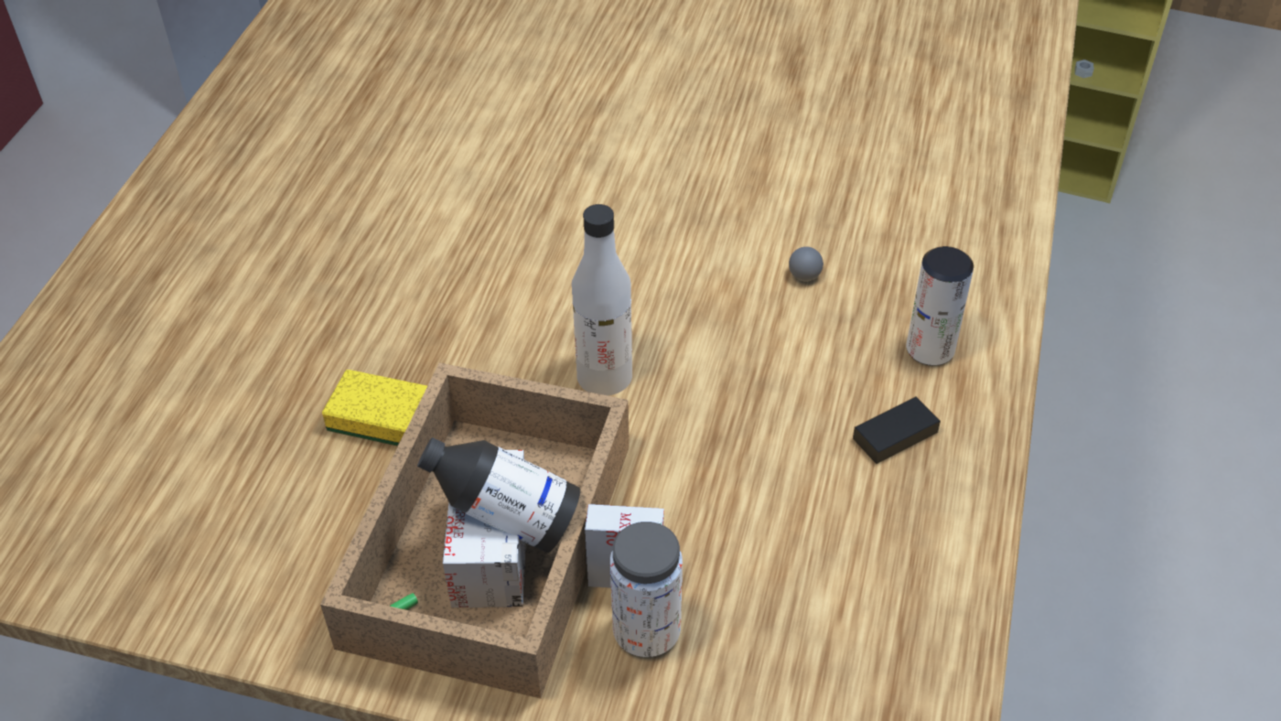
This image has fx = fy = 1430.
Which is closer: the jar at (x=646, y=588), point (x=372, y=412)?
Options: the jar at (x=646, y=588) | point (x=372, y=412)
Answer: the jar at (x=646, y=588)
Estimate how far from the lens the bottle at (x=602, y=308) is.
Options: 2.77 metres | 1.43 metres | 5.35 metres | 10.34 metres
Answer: 1.43 metres
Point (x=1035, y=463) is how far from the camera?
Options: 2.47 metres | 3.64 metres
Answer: 2.47 metres
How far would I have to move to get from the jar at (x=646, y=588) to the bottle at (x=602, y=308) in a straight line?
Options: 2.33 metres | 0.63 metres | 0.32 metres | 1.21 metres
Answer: 0.32 metres
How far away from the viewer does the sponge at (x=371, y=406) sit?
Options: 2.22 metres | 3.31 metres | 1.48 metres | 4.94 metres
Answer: 1.48 metres
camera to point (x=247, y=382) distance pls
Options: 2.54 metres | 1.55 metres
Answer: 1.55 metres
